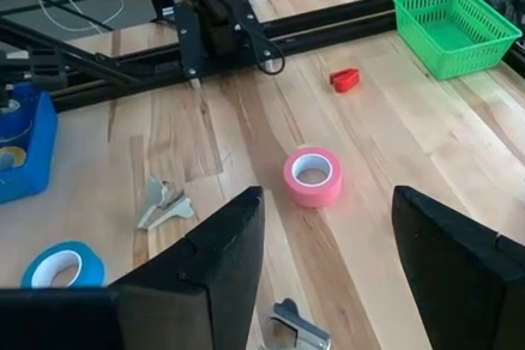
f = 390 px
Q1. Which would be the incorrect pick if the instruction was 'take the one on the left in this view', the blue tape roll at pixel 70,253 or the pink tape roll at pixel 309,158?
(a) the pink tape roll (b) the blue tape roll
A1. a

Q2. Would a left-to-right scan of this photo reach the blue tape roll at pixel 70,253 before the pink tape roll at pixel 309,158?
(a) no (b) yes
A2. b

